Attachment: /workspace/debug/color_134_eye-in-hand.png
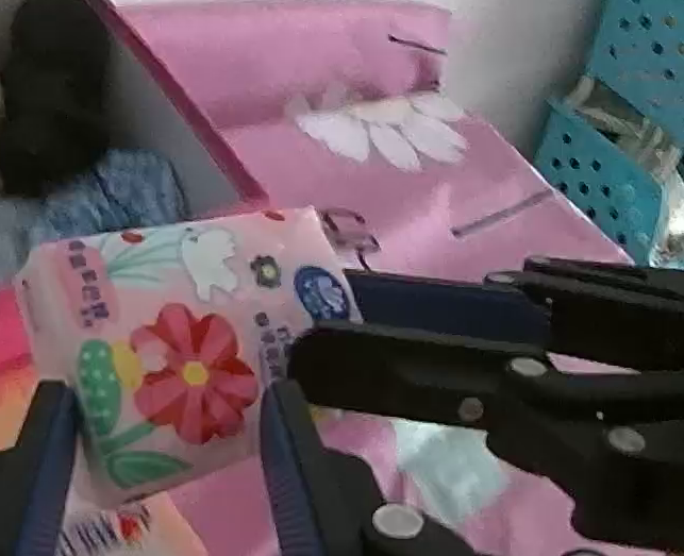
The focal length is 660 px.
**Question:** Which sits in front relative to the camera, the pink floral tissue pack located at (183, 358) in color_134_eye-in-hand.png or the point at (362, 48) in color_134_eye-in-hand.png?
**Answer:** pink floral tissue pack located at (183, 358) in color_134_eye-in-hand.png

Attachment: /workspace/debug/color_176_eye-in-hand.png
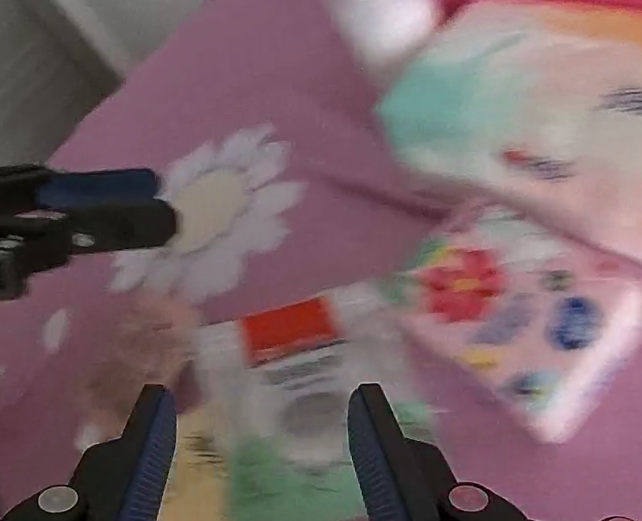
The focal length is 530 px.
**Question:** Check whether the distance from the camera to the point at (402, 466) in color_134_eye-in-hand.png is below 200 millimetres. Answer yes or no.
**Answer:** No.

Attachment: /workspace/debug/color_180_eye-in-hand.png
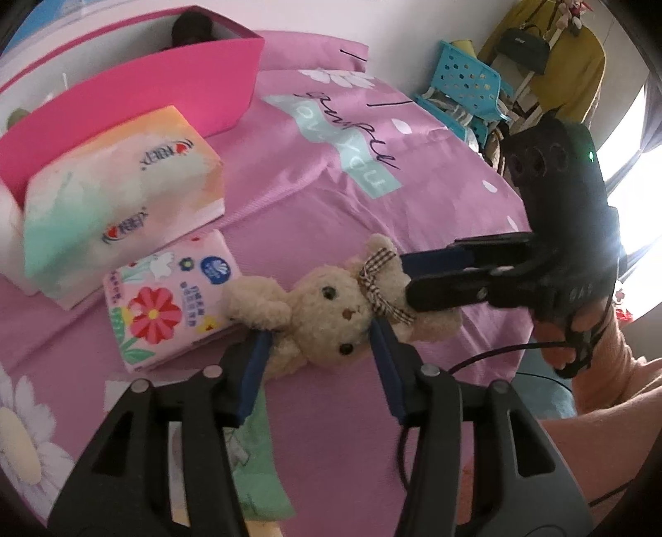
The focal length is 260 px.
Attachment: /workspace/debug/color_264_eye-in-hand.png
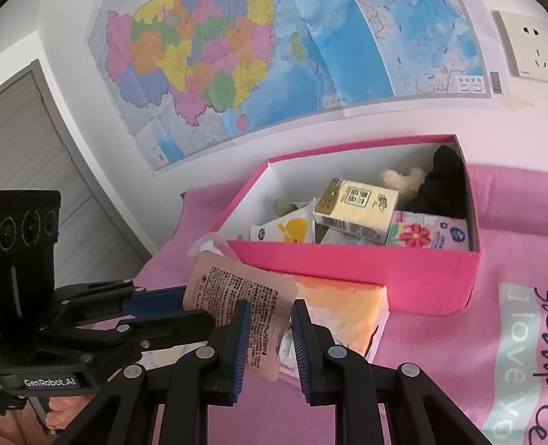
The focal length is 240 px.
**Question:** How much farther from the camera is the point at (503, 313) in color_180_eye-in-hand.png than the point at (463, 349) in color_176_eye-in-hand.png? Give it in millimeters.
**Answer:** 49

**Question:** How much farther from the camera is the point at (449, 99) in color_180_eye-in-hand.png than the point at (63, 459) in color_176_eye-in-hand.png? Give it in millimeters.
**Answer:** 387

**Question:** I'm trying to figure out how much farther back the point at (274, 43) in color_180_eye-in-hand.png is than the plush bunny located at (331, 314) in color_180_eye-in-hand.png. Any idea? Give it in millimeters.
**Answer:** 177

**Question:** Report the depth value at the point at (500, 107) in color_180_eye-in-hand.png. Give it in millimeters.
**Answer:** 534

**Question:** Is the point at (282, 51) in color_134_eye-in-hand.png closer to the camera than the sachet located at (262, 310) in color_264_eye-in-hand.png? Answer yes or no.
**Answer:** No.

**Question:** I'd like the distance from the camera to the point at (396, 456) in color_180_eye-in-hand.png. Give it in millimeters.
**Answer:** 114

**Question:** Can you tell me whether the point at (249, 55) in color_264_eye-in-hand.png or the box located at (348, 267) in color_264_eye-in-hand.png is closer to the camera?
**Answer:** box located at (348, 267) in color_264_eye-in-hand.png

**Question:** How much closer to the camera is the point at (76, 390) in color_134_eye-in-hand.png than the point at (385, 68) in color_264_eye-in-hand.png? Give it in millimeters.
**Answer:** 119

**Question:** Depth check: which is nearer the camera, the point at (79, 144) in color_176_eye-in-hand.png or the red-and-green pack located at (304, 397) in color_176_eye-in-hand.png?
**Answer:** red-and-green pack located at (304, 397) in color_176_eye-in-hand.png

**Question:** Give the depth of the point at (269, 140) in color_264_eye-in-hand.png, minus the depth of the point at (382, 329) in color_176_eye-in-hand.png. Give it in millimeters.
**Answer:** 226

